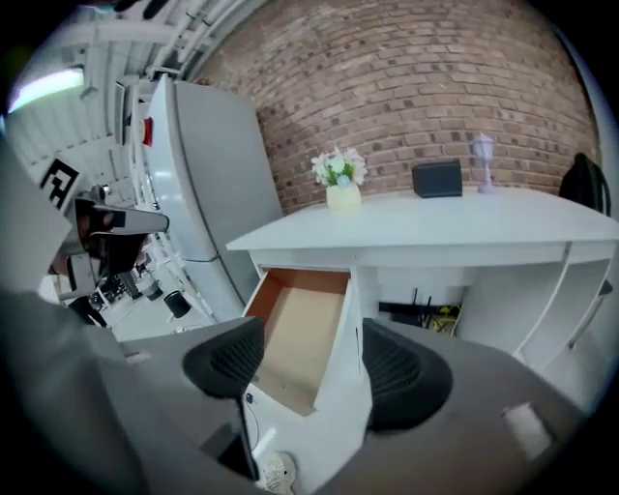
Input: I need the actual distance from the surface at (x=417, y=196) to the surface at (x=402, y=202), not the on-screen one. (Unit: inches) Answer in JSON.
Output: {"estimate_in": 3.9}
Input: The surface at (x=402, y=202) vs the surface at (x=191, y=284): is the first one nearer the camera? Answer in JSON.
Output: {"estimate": true}
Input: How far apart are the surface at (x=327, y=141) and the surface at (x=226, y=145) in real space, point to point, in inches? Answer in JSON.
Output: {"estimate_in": 19.9}
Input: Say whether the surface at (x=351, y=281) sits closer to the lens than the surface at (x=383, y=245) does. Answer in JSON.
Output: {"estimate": false}
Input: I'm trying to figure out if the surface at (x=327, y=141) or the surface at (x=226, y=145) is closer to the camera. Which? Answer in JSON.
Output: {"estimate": "surface at (x=226, y=145)"}
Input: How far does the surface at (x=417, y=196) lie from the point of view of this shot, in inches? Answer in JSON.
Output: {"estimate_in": 15.7}
